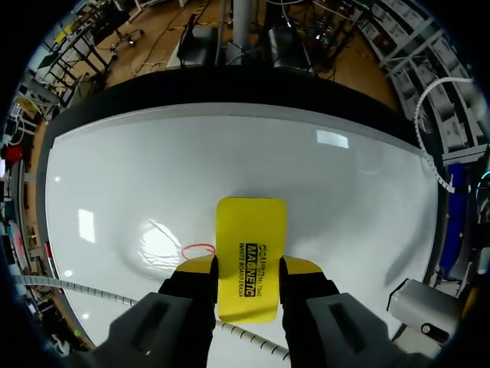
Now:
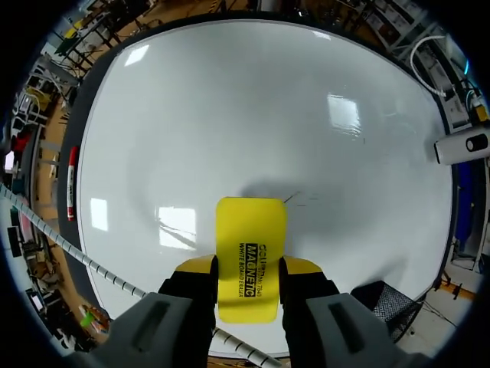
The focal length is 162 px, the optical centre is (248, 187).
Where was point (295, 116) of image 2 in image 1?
hidden
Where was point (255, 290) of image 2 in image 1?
moved
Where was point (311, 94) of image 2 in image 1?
hidden
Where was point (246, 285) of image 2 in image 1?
moved
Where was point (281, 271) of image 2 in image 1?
on the gripper
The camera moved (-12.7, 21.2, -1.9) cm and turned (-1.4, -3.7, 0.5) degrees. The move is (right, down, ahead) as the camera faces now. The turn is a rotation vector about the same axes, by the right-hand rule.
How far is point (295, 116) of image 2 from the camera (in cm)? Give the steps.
Same point in image 1: hidden, so can't triangulate
Estimated depth ≈ 16.4 cm
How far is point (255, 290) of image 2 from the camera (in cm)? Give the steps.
Same point in image 1: it moved, so can't triangulate
Estimated depth ≈ 9.2 cm
